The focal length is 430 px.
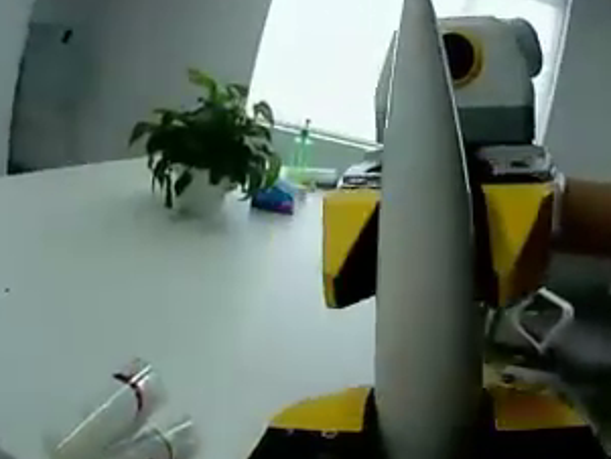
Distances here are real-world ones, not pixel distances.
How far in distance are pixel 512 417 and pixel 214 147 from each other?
993 mm

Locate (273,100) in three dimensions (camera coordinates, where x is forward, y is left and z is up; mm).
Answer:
(2588, 223, 787)

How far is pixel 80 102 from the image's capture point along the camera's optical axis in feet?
9.86

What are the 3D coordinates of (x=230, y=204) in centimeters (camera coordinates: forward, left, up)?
(127.8, 22.8, 7.2)

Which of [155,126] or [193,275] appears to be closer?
[193,275]

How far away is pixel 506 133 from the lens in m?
0.17

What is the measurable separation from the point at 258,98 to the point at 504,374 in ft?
6.96

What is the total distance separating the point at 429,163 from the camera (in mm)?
92

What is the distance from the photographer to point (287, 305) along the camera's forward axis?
2.426 feet

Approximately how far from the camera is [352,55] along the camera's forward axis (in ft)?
7.84

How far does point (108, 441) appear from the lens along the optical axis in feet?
1.18

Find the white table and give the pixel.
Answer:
[23,295]

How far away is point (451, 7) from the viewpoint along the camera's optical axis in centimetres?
215.0

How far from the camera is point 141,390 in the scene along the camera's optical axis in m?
0.42

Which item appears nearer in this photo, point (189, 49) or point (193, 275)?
point (193, 275)

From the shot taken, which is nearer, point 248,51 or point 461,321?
point 461,321

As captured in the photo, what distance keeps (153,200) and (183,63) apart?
1.89 m

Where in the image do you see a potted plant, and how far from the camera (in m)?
(206, 143), 1.004 m

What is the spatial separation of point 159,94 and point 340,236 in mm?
3017
